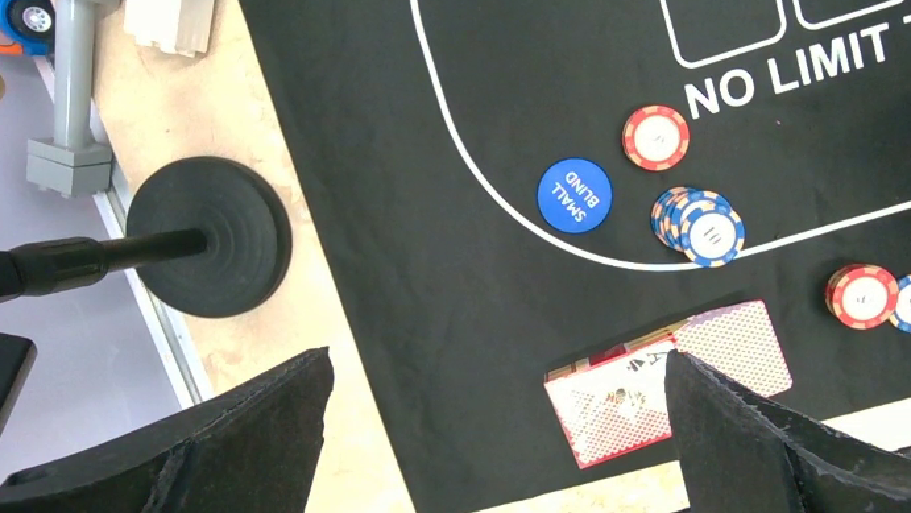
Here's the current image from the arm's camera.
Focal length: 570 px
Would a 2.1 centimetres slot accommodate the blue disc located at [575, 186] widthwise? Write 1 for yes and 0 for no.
0
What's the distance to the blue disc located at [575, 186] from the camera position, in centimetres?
37.0 centimetres
